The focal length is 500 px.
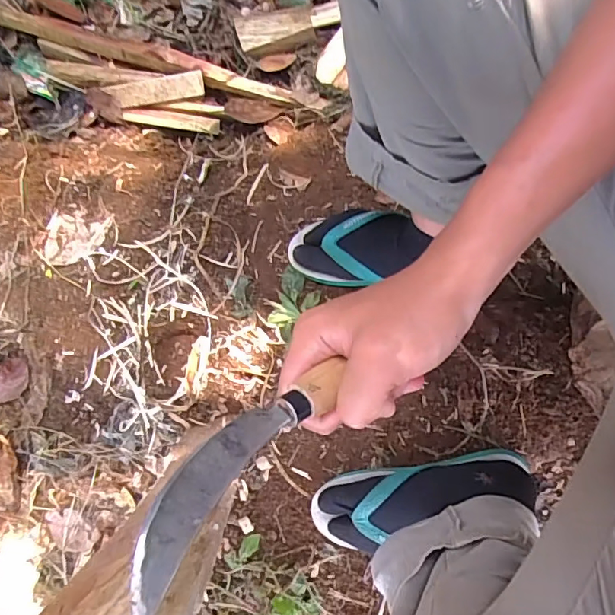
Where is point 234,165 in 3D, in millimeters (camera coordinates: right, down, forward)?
(-117, -226, 792)

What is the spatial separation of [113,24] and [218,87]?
28.9 cm

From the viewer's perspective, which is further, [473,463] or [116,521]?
[116,521]

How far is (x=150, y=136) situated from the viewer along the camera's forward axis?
875mm

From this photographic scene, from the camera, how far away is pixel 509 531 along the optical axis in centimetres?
45.5

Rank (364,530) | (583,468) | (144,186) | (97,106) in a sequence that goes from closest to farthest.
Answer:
(583,468) → (364,530) → (144,186) → (97,106)

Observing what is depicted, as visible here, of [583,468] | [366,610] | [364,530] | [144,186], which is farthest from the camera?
[144,186]

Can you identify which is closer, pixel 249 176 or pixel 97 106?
pixel 249 176

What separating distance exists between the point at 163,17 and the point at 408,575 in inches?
41.85

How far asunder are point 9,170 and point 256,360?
0.489 m

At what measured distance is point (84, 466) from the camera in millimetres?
682

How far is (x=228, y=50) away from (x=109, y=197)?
0.438 meters

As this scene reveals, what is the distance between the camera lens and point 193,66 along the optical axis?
0.901m

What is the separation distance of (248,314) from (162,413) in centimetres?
17.5

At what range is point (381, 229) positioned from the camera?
24.72 inches

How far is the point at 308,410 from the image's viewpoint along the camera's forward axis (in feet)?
0.824

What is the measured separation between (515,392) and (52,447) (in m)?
0.622

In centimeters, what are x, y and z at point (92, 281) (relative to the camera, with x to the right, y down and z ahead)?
(-30.1, -3.7, 69.7)

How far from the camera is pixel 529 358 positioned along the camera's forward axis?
629 millimetres

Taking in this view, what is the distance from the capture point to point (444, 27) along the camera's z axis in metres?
0.327

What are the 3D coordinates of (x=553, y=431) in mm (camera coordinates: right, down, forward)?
(307, 155, 620)

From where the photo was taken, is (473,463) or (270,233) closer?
(473,463)

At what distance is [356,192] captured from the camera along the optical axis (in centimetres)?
72.3
